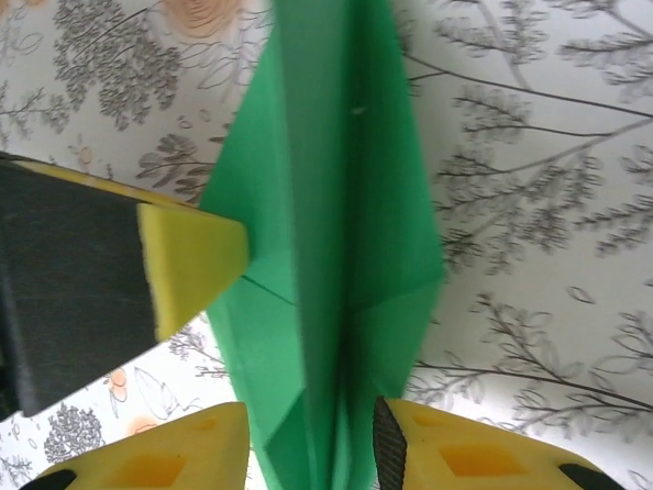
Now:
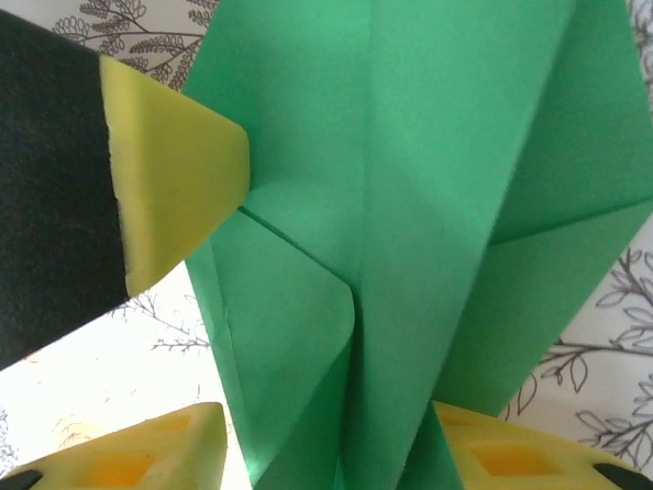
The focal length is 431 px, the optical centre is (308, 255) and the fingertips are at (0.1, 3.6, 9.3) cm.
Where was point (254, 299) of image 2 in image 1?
[258, 340]
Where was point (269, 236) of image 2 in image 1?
[264, 293]
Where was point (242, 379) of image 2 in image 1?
[252, 399]
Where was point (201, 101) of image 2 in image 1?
[211, 211]
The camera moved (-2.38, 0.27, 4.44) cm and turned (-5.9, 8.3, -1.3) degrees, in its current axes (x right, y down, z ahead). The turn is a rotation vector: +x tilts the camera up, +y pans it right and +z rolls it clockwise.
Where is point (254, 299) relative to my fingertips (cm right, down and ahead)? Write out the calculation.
In image 1: (258, 340)
Lens distortion: small
Corrected for the turn = (258, 340) rotated by (5.9, -8.3, 1.3) degrees = (193, 294)
Shift in x = 193 - 254 = -61 px
Pixels from centre = 193 - 308 = -115 px
Depth = (focal length * move right - pixels from centre * move ahead) / shift = (431 * (-2.38) - (-115) * 4.44) / (-61) = (-1025.78 - (-510.6)) / (-61) = -515.18 / (-61) = 8.4 cm
Right of the camera = (x - centre x) * depth / focal length = (254 - 308) * 8.4 / 431 = -1.1 cm
Down from the camera = (y - centre y) * depth / focal length = (299 - 255) * 8.4 / 431 = 0.9 cm
Offset = (right, down, depth) - fingertips = (-1.1, 0.9, 8.4) - (0.1, 3.6, 9.3) = (-1.2, -2.7, -0.9) cm
If I closed now, would that point be between the fingertips? no
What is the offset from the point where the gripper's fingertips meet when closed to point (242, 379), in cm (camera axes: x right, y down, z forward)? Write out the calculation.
In image 1: (252, 399)
Lens distortion: small
Corrected for the turn = (252, 399) rotated by (5.9, -8.3, 1.3) degrees = (187, 353)
Shift in x = 187 - 242 = -55 px
Pixels from centre = 187 - 308 = -121 px
Depth = (focal length * move right - pixels from centre * move ahead) / shift = (431 * (-2.38) - (-121) * 4.44) / (-55) = (-1025.78 - (-537.24)) / (-55) = -488.54 / (-55) = 8.9 cm
Right of the camera = (x - centre x) * depth / focal length = (242 - 308) * 8.9 / 431 = -1.4 cm
Down from the camera = (y - centre y) * depth / focal length = (379 - 255) * 8.9 / 431 = 2.6 cm
Offset = (right, down, depth) - fingertips = (-1.4, 2.6, 8.9) - (0.1, 3.6, 9.3) = (-1.5, -1.0, -0.4) cm
If I closed now, would that point be between the fingertips? maybe
